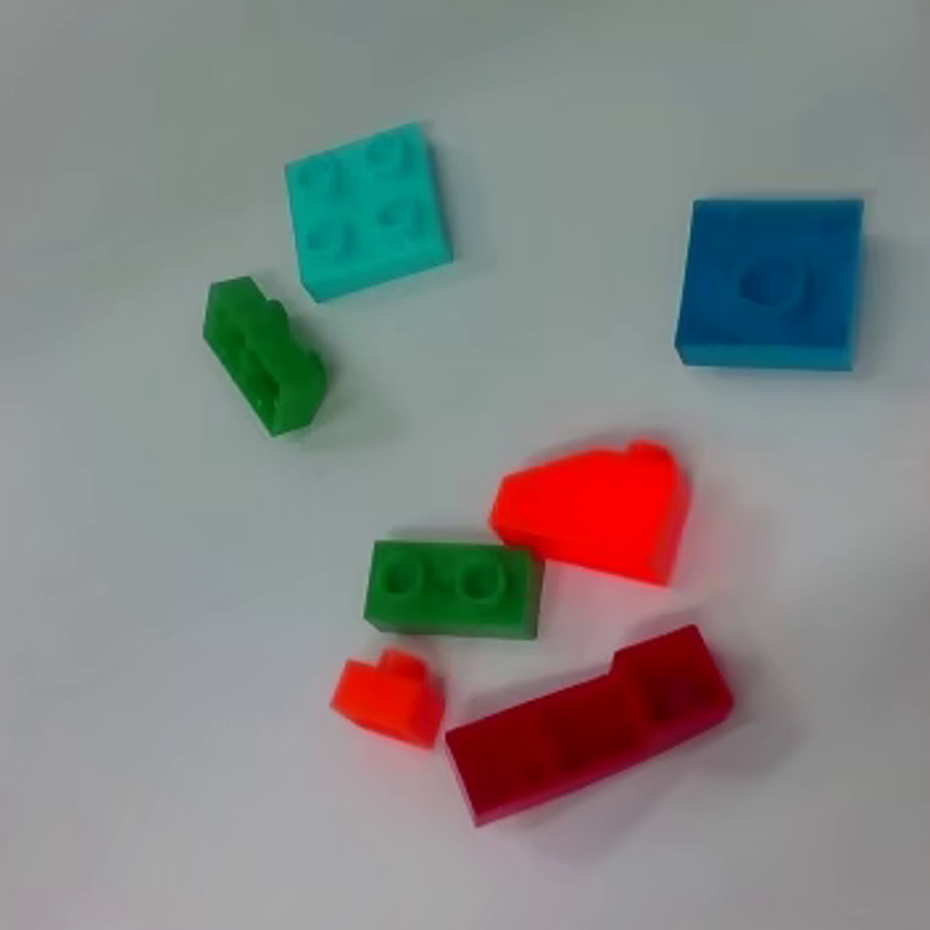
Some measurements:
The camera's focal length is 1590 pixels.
Q: If this image had been mistakenly mirrored left-to-right, on which side of the small green block located at (428, 588) would the blue block located at (773, 272) appear, left or right?
A: Left
Q: In a photo editor, should I drag the blue block located at (773, 272) left or right to bring it horizontally closer to the small green block located at (428, 588)?
A: Left
Q: After a quarter turn clockwise of the image, which of the blue block located at (773, 272) or the small green block located at (428, 588) lies closer to the left edge?
A: The small green block
